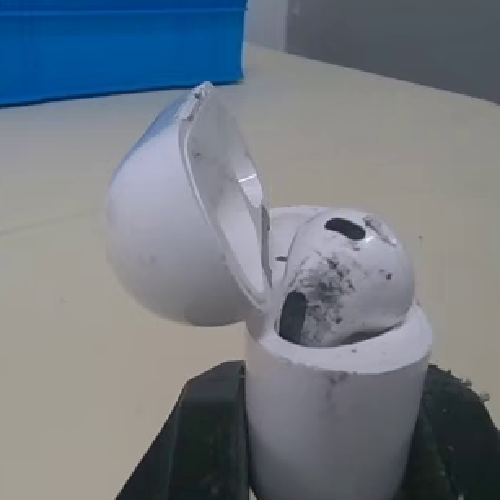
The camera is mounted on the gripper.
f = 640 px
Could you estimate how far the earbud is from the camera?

0.064m

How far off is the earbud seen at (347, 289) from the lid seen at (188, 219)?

0.017m

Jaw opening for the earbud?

0.013m

